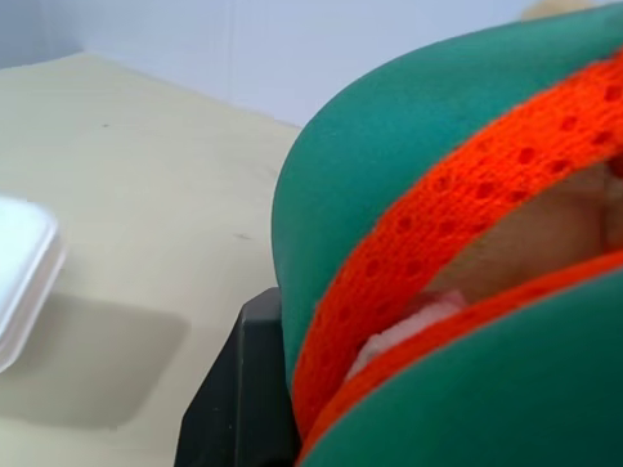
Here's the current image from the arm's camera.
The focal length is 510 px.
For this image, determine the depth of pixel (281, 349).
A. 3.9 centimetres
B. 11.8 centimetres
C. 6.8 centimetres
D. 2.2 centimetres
C
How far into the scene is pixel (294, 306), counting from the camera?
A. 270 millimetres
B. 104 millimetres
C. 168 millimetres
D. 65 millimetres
D
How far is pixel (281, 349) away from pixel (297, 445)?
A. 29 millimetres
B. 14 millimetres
B
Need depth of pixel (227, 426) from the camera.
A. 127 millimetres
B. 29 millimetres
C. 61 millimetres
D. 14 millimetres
C
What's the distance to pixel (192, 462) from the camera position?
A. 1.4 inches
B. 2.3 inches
B
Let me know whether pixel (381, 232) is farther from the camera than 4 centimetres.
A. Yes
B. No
A
